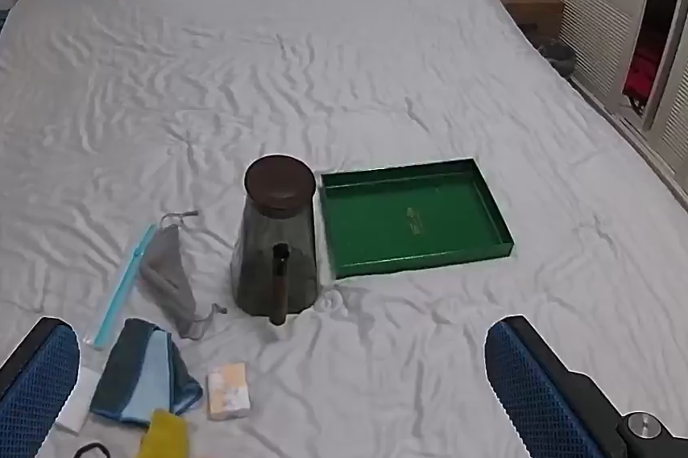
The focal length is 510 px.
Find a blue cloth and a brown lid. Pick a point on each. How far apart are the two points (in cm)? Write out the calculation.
Blue cloth: pixel (147, 374), depth ≈ 71.9 cm
Brown lid: pixel (276, 182), depth ≈ 72.5 cm
Offset in the image plane ≈ 36.0 cm
Depth offset = 72.5 - 71.9 = 0.6 cm
Distance = √(offset in the image plane² + depth offset²) = √(36.0² + 0.6²) = 36.0 cm
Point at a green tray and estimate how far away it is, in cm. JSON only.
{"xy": [406, 218], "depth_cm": 99.5}
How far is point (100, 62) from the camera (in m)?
1.463
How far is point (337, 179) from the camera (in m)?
1.075
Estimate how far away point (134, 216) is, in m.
1.027
